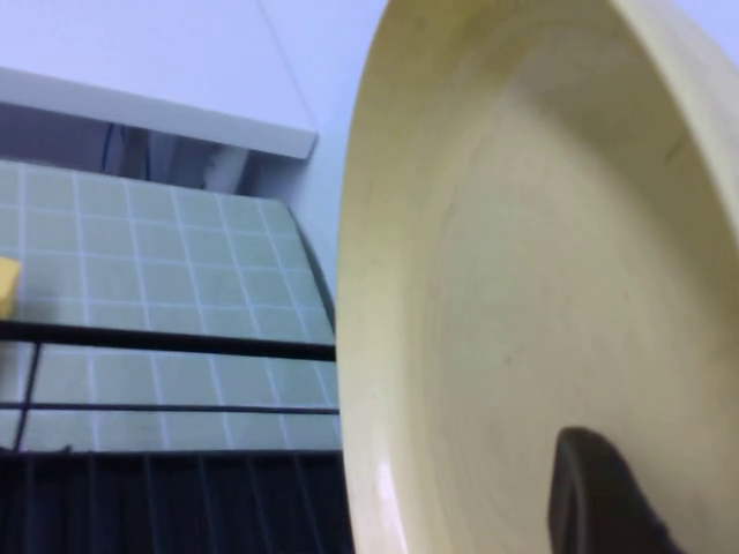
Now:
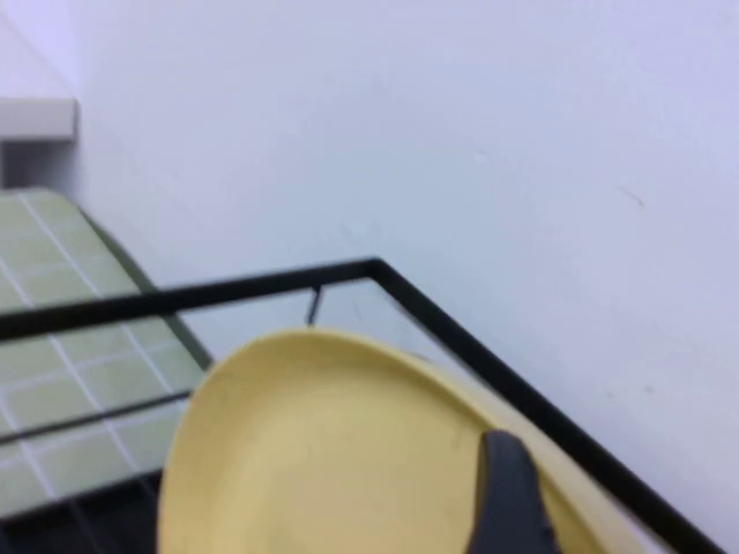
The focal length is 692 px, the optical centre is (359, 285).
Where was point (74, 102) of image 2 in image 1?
[316, 135]
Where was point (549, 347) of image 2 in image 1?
hidden
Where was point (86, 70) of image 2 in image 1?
[332, 117]
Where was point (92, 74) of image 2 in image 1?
[337, 122]
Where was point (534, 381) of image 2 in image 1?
hidden
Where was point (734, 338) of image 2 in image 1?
out of view
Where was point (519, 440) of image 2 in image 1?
on the gripper
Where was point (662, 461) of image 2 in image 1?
out of view
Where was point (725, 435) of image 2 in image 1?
out of view
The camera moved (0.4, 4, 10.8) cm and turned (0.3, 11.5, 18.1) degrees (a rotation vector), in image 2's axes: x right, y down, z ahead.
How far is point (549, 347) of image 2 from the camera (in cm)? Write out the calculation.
Same point in image 1: hidden, so can't triangulate
Estimated depth ≈ 27.5 cm
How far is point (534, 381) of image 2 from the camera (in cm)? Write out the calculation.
Same point in image 1: hidden, so can't triangulate
Estimated depth ≈ 28.3 cm
